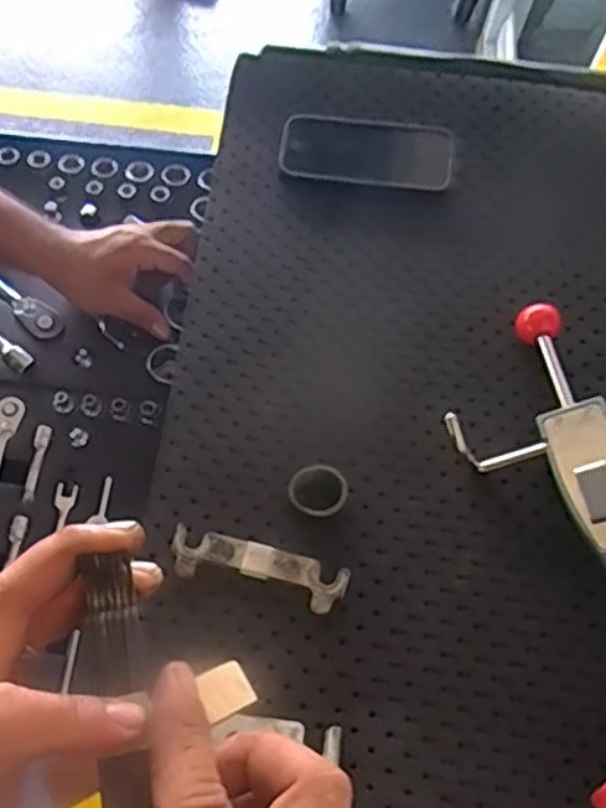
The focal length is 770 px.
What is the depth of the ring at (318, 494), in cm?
54.4
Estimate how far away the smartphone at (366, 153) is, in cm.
69.4
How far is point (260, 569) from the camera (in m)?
0.525
